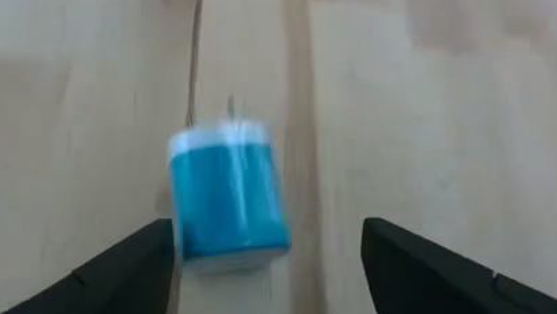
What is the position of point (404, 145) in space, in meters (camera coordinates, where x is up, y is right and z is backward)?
(0.004, 0.044, -0.163)

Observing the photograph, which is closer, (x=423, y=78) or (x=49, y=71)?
(x=49, y=71)

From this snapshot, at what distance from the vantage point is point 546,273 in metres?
0.153

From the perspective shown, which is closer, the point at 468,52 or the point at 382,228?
the point at 382,228

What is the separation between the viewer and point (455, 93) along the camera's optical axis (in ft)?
0.590

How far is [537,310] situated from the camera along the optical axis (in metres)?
0.067

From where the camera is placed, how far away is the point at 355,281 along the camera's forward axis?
137 millimetres

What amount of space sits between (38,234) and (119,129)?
0.041m

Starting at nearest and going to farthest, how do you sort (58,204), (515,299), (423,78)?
(515,299) → (58,204) → (423,78)

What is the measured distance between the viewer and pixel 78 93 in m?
0.144

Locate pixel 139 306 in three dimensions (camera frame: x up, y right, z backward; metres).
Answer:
(-0.026, -0.024, -0.075)

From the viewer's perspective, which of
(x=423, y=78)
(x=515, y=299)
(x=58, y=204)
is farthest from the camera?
(x=423, y=78)

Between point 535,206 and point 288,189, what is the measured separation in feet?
0.291

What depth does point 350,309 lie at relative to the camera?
13.3cm

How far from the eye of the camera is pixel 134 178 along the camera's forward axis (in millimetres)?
135

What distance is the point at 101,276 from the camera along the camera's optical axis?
2.75 inches

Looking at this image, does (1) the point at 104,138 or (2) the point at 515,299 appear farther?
(1) the point at 104,138

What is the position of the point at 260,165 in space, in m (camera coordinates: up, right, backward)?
(-0.002, -0.005, -0.117)

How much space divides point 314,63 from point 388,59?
0.031 metres

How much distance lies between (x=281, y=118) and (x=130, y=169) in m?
0.055

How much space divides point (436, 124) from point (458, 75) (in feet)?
0.091

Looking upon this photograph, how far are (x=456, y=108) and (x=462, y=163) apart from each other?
0.023 meters

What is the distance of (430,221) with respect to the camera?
5.98 inches
